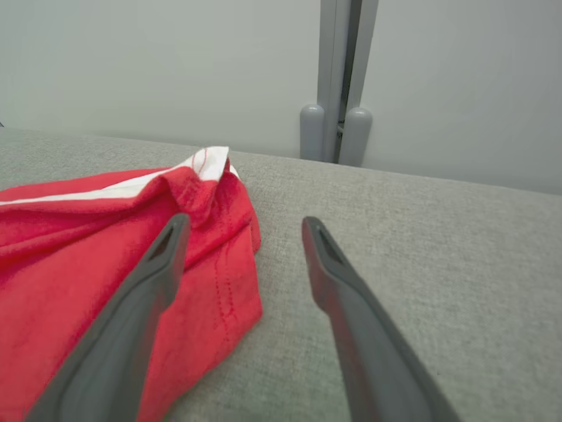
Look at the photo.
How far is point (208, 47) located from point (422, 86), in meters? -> 0.320 meters
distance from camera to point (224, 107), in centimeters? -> 51.4 centimeters
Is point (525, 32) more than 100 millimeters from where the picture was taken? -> yep
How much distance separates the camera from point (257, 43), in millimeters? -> 412 millimeters
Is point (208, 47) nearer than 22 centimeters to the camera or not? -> nope
